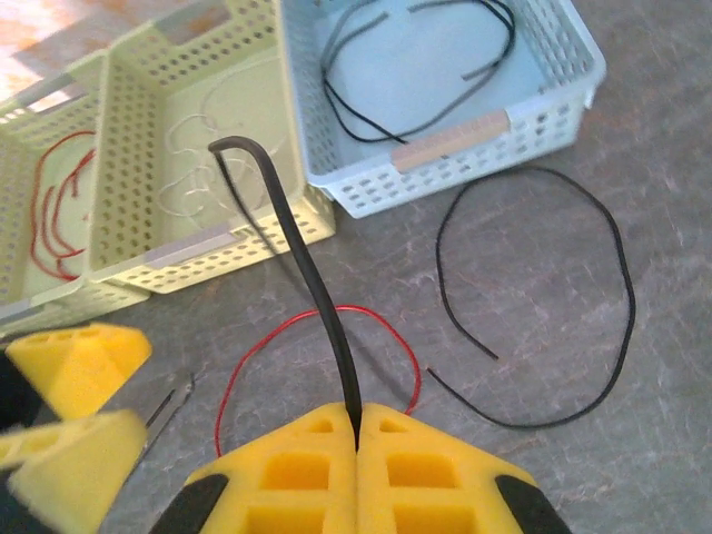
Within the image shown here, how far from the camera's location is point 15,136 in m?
0.553

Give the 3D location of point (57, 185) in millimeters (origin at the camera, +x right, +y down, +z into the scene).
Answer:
(-391, -101, 556)

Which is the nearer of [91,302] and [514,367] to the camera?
[514,367]

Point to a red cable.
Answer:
[261, 343]

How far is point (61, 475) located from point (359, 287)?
0.252 m

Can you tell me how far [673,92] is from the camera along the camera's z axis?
32.9cm

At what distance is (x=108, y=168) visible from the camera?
0.417 metres

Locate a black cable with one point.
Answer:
(317, 302)

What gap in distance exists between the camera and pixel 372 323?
35.0cm

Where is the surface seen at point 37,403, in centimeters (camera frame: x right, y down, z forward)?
(-16.6, 7.2, 22.1)

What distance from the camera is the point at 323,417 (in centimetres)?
8.2

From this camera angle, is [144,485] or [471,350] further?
[144,485]

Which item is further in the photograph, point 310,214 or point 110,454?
point 310,214

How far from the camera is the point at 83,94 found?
1.703 ft

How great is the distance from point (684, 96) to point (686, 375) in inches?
8.22

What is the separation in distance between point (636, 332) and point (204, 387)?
1.119 feet

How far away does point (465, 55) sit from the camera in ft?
1.330

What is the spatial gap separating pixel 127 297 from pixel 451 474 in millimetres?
428

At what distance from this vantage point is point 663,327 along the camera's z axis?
0.280 meters
